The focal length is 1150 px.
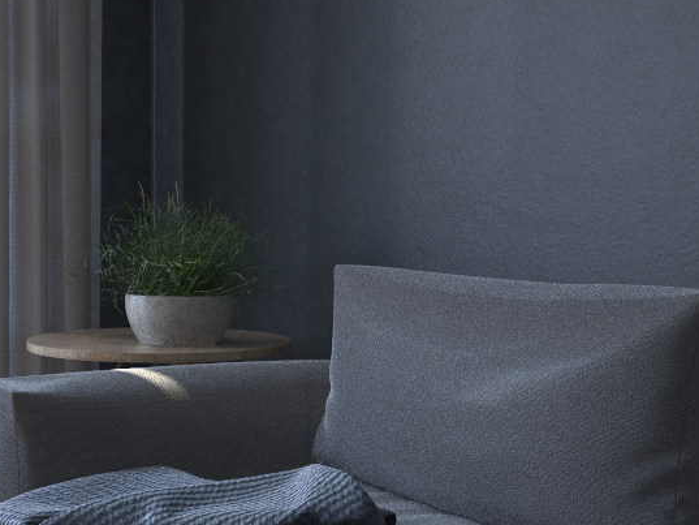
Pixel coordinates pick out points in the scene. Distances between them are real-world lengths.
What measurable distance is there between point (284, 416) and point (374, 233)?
585 mm

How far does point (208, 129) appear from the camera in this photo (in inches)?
126

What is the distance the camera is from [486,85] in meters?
2.27

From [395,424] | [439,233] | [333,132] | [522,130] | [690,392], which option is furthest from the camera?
[333,132]

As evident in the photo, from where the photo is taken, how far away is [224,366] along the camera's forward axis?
2.18 metres

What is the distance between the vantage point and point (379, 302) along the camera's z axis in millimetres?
1989

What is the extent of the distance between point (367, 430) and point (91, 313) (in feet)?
4.90

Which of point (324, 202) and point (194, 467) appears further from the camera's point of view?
point (324, 202)

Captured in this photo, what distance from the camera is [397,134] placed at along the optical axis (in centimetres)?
250

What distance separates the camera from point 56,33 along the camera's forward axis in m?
3.12

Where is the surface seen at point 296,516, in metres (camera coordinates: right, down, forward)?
(-0.07, 0.33, 1.50)

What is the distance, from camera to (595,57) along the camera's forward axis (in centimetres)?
204

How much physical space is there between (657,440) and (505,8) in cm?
102

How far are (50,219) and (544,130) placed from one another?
1544 millimetres

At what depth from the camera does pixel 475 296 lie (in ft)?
6.10

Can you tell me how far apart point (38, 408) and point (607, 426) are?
37.1 inches

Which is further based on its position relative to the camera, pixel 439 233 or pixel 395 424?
pixel 439 233

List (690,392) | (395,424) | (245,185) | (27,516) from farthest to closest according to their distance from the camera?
(245,185), (395,424), (27,516), (690,392)

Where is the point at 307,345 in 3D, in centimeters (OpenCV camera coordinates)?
(-10, 20, 280)

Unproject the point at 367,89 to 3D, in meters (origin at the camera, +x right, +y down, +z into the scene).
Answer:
(0.04, -0.38, 2.59)

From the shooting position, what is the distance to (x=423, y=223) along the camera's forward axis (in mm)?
2430

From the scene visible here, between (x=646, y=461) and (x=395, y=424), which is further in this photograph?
(x=395, y=424)

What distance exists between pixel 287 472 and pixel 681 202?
0.77m
